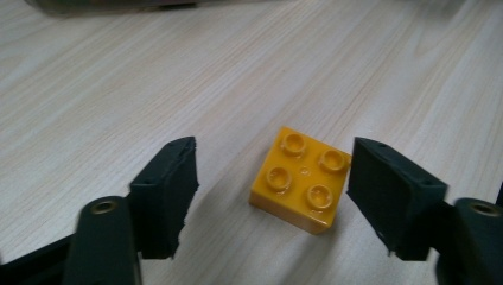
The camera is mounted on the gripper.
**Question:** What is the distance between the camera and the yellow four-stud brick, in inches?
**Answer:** approximately 4.0 inches

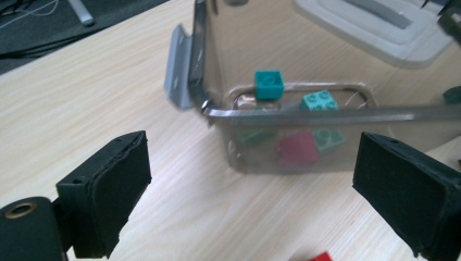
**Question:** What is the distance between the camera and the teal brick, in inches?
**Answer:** approximately 11.5 inches

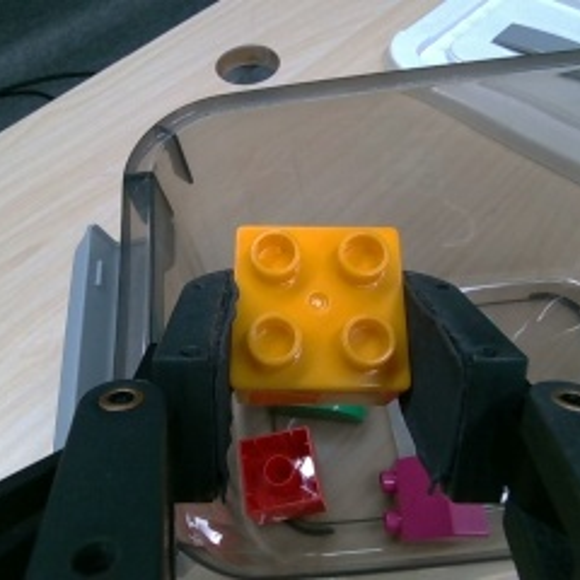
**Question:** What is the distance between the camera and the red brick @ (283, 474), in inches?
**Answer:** approximately 8.7 inches

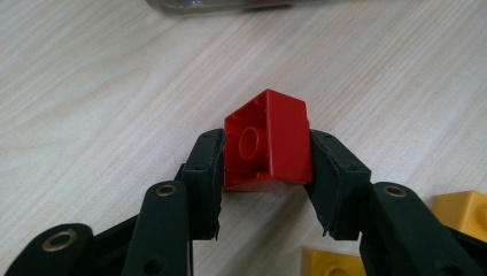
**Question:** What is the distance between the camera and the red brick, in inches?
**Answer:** approximately 3.1 inches

